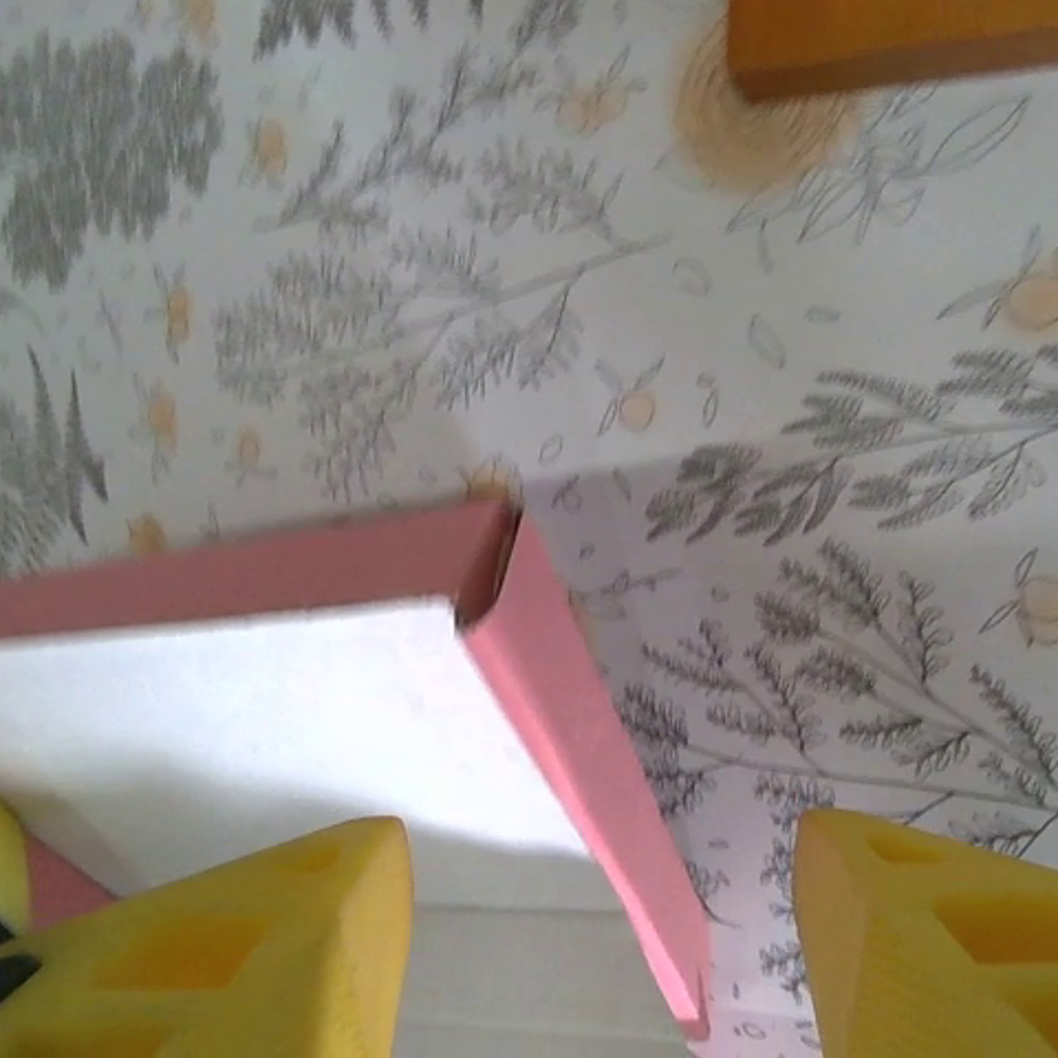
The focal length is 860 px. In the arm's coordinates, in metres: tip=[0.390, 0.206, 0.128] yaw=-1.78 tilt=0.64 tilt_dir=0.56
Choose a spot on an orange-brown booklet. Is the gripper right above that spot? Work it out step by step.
Orange-brown booklet: at (984, 34)
Going straight down, the gripper lands at: (830, 686)
Error right in the picture ≈ 0.035 m
Error up in the picture ≈ 0.128 m
Picture right, in the arm's axes = (cos(yaw), sin(yaw)) = (cos(-1.78), sin(-1.78)) = (-0.208, -0.978)
Picture up, in the arm's axes = (-sin(yaw), cos(yaw)) = (0.978, -0.208)
Move = error right * picture right + error up * picture up = 0.035 * (-0.208, -0.978) + 0.128 * (0.978, -0.208) = (0.118, -0.061) m
Goal = tip + move = (0.390, 0.206) + (0.118, -0.061) = (0.508, 0.145) m
Distance to move = sqrt(0.118^2 + (-0.061)^2) = 0.133 m
Lined up (within 0.02 m)? 0.133 >= 0.02, so no
